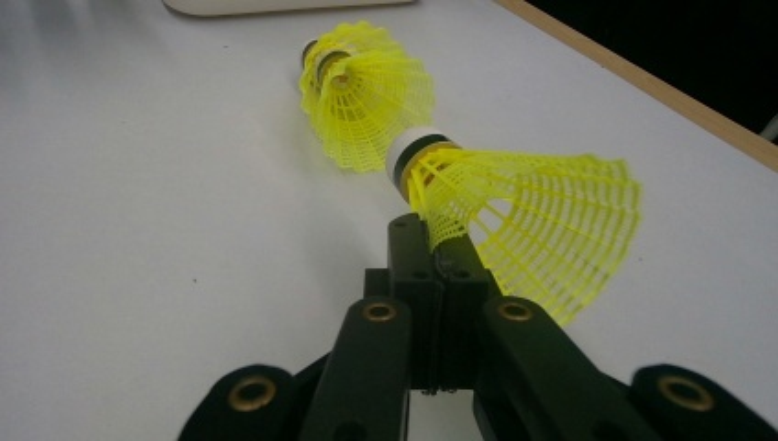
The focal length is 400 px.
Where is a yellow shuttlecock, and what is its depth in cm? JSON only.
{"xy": [366, 85], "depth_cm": 23.7}
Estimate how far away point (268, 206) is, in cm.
19.3
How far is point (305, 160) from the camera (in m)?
0.218
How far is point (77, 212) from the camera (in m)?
0.174
